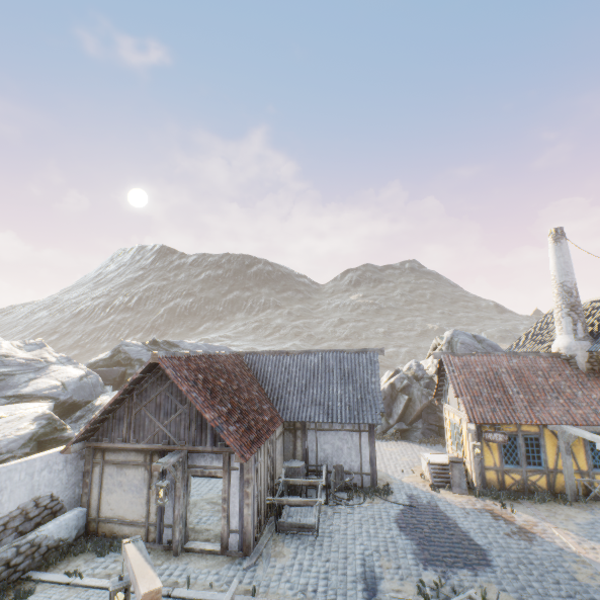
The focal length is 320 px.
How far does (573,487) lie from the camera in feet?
43.8

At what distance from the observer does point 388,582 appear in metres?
8.71

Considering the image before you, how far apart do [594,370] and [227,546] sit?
56.7ft

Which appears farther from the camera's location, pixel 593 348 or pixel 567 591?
pixel 593 348

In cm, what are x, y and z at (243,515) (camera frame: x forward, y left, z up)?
(992, 174, -662)

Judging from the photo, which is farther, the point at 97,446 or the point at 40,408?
the point at 40,408

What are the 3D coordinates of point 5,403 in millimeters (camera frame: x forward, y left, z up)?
(17767, 16472, -5855)

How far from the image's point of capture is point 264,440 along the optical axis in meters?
11.2

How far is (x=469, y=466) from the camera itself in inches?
574

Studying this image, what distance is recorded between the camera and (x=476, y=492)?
13.6 m

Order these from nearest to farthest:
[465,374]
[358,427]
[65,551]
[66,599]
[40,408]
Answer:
1. [66,599]
2. [65,551]
3. [358,427]
4. [465,374]
5. [40,408]

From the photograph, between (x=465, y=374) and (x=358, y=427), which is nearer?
(x=358, y=427)

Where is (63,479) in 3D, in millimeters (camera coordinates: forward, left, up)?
(10441, 7729, -5889)

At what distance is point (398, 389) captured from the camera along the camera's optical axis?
24.4 meters

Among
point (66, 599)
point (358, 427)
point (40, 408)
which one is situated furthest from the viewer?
point (40, 408)

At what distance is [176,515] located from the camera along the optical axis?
32.5 feet

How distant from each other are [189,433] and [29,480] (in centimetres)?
474

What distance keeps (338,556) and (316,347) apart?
202ft

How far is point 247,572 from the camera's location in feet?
29.8

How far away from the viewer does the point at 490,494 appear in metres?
13.7

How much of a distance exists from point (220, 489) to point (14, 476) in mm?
7830

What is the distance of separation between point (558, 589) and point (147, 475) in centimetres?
1185

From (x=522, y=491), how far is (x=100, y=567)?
1569 centimetres
